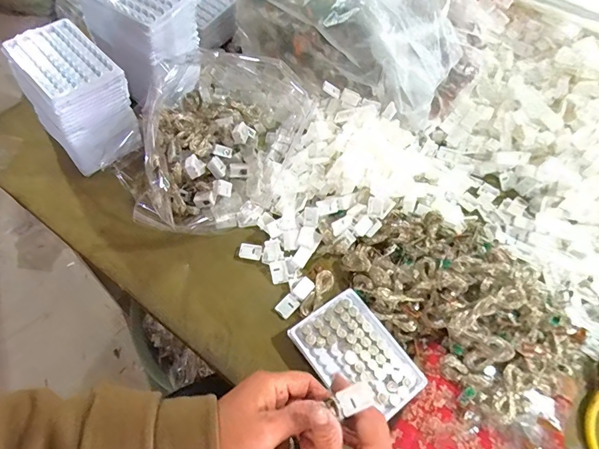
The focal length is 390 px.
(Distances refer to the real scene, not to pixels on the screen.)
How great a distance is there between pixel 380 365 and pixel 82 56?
48.4 cm

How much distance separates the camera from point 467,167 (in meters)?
0.604

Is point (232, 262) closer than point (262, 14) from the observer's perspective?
Yes

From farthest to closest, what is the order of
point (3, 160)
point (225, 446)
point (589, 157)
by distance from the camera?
1. point (589, 157)
2. point (3, 160)
3. point (225, 446)

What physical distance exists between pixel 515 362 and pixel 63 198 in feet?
1.886

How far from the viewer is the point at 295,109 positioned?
1.893ft

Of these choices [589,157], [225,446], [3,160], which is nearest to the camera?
[225,446]

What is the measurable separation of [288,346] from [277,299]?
56 mm

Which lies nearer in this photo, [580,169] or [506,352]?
[506,352]

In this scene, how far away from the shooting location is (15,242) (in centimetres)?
107.1

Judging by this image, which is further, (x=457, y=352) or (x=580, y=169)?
(x=580, y=169)

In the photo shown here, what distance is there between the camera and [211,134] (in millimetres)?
497

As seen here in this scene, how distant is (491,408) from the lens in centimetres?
42.2

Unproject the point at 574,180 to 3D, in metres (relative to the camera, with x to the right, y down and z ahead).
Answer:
(0.375, -0.060, 0.577)

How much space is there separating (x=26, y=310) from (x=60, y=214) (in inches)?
30.73

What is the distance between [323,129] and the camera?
1.775 feet

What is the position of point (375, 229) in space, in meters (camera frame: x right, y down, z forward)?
(0.096, 0.006, 0.510)

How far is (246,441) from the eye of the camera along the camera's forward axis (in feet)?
0.971

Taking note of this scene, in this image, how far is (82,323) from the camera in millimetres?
1049

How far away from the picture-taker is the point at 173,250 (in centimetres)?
47.7

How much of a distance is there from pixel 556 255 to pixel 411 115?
0.869 feet

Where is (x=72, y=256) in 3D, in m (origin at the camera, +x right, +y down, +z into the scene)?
(-0.669, 0.095, 1.082)

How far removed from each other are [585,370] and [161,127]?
1.904 feet
